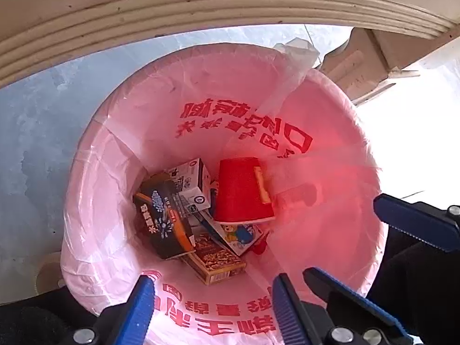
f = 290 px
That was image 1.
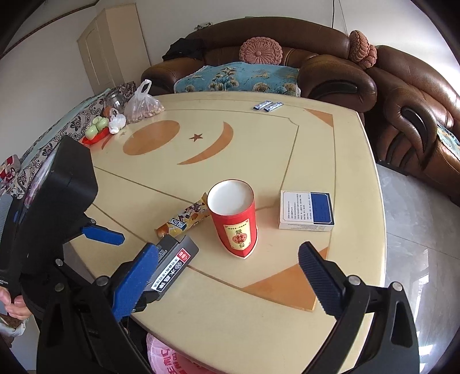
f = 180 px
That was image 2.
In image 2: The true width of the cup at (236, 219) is 5 cm.
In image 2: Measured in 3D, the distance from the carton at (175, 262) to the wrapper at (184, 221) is 7 cm.
